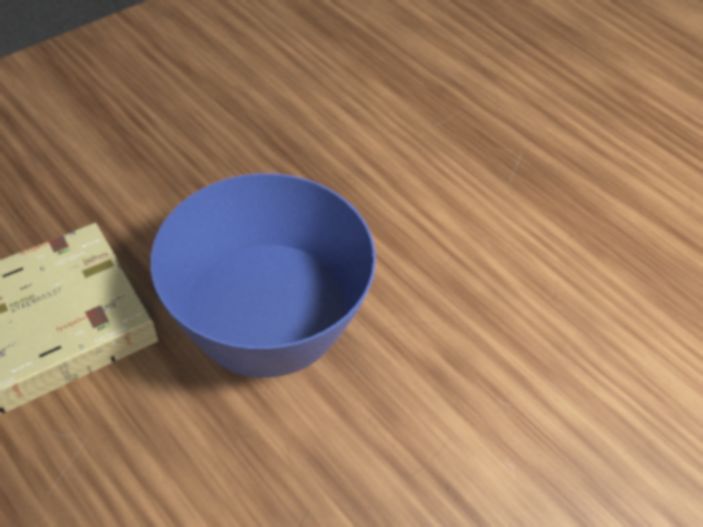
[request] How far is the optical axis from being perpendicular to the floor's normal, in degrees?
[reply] ~52 degrees
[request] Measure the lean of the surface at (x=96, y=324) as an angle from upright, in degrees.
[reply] ~90 degrees
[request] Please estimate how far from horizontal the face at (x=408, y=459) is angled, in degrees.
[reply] ~0 degrees
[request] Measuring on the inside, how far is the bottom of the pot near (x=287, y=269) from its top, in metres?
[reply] ~0.048 m
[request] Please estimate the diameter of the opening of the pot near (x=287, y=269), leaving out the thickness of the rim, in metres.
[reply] ~0.117 m
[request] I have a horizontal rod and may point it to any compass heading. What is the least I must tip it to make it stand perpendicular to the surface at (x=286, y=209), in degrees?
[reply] ~15 degrees
